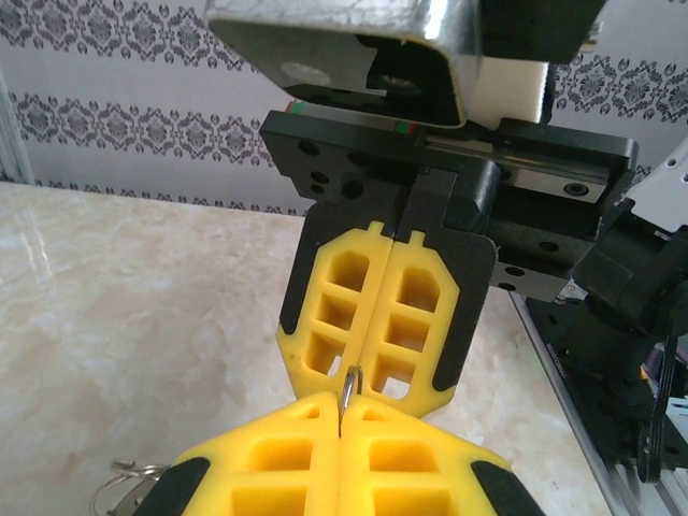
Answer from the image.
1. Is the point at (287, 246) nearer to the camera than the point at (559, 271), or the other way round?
point at (559, 271)
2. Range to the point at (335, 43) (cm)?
7.2
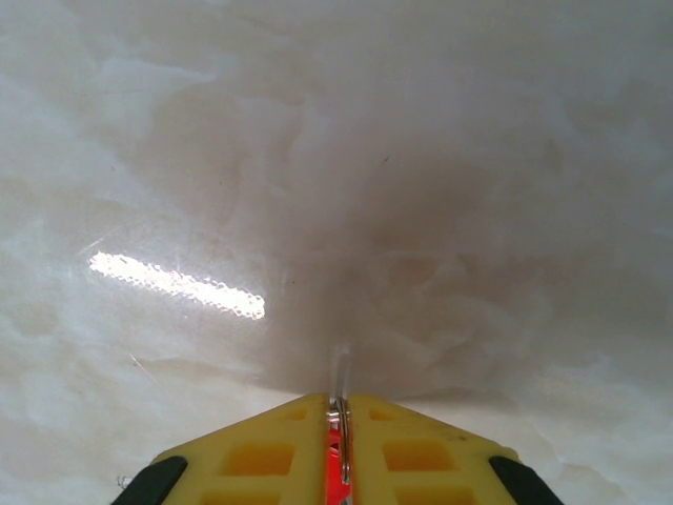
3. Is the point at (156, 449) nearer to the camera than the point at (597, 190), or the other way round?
point at (597, 190)
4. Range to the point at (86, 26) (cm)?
7.3
